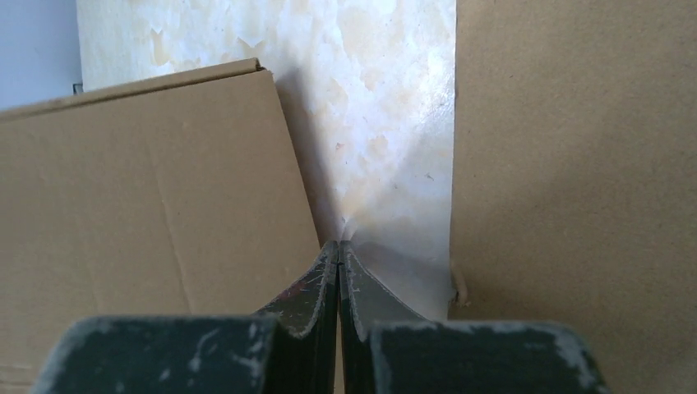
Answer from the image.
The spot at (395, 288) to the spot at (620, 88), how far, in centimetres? 9.5 centimetres
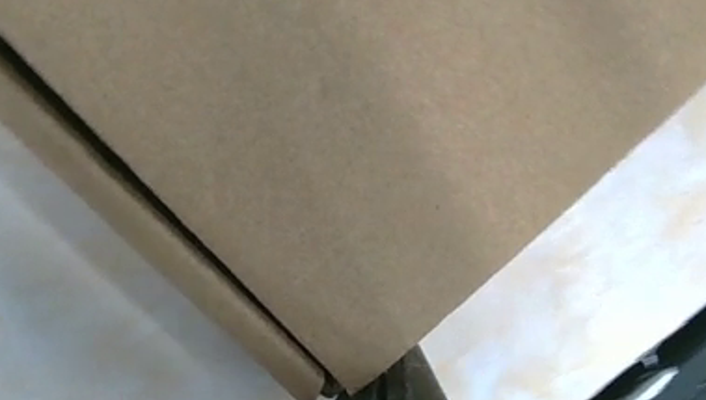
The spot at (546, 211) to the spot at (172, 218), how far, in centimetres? 6.6 centimetres
